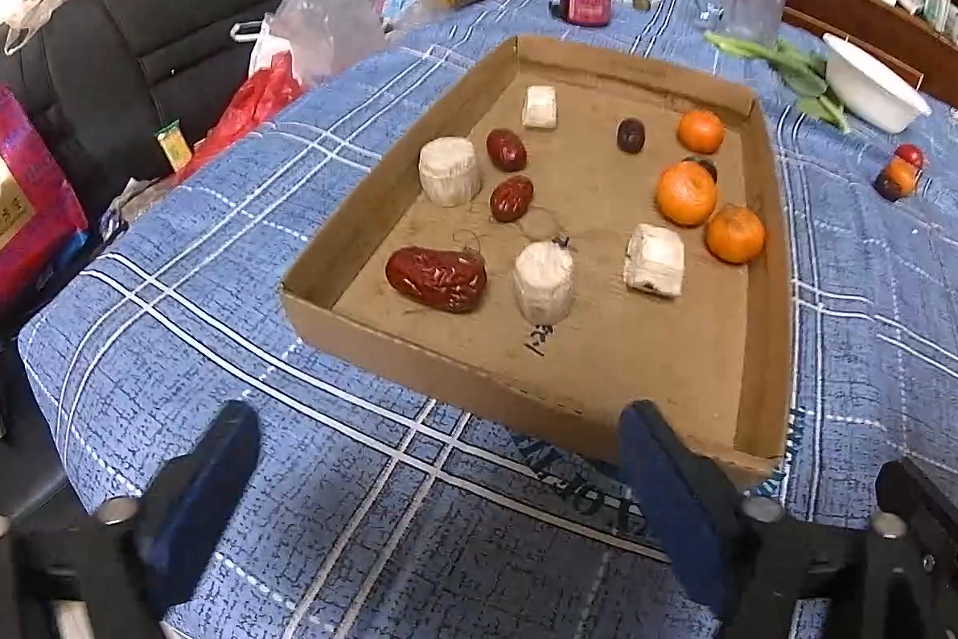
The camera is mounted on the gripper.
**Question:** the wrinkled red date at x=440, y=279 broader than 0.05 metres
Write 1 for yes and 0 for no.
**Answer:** 0

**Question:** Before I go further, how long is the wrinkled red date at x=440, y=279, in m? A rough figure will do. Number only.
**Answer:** 0.05

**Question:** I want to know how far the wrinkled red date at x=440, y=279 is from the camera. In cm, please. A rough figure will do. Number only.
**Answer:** 21

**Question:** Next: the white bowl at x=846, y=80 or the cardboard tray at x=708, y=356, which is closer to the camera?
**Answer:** cardboard tray

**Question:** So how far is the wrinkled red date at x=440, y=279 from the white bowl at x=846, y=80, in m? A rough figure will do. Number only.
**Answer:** 0.48

